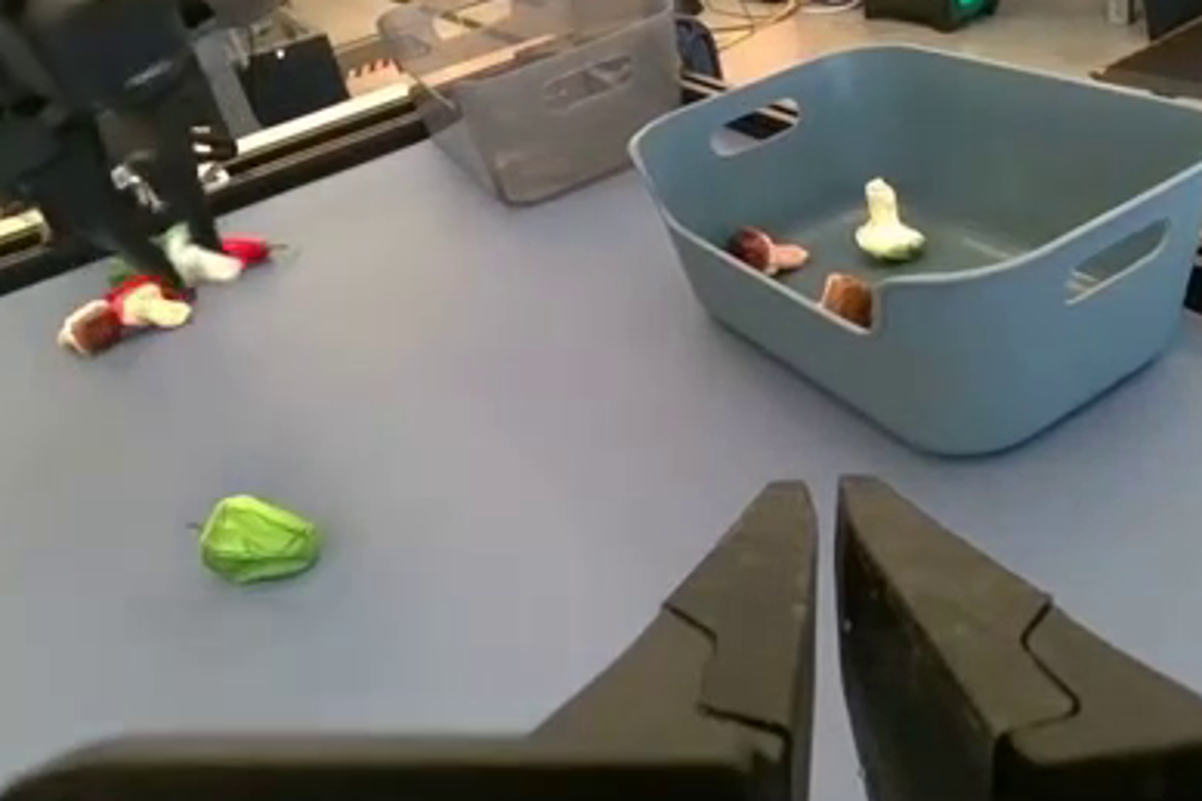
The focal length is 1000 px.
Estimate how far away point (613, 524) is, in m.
0.35
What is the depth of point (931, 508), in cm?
32.4
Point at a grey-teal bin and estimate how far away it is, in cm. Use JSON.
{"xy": [1049, 171], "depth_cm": 41.2}
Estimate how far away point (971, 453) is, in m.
0.34
